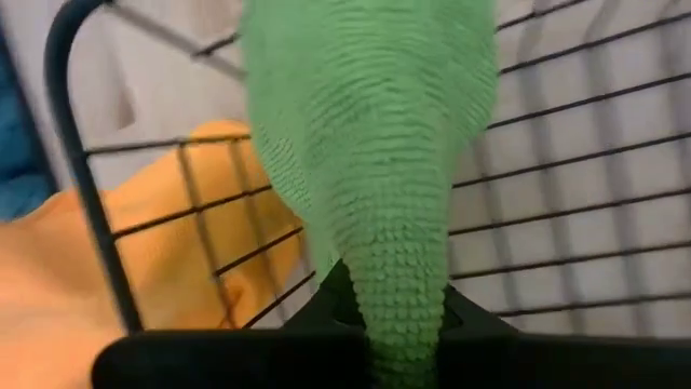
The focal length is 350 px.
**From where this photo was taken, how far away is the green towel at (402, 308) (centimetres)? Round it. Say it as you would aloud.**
six centimetres

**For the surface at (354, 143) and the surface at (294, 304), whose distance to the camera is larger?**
the surface at (294, 304)

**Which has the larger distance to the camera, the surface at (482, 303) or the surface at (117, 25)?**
the surface at (117, 25)

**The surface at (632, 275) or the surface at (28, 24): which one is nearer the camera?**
the surface at (632, 275)

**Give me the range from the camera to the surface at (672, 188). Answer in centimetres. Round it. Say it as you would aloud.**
sixteen centimetres

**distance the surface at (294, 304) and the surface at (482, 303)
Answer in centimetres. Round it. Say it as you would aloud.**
twelve centimetres

